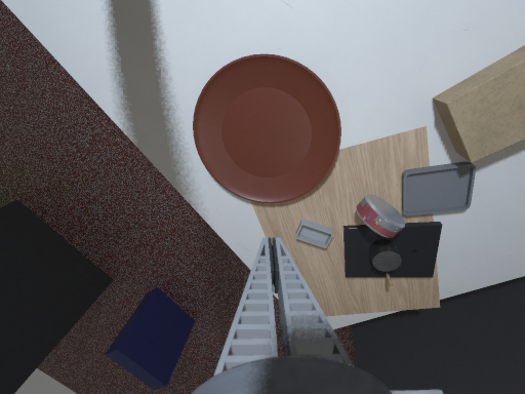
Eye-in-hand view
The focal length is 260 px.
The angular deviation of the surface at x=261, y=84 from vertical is 77°.
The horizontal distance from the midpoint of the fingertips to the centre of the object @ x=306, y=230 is 24 centimeters.
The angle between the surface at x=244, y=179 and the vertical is 73°.
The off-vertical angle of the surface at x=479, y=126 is 90°.
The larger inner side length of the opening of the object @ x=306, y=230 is 7 centimeters.
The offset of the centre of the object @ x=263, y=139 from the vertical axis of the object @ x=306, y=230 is 24 centimeters.
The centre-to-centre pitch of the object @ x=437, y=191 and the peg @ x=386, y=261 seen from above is 16 centimeters.
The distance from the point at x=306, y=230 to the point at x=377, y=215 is 17 centimeters.
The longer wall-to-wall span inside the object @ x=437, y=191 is 10 centimeters.
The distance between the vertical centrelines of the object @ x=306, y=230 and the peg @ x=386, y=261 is 15 centimeters.
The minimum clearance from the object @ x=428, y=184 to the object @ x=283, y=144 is 13 centimeters.
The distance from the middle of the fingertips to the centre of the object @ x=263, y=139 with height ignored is 7 centimeters.
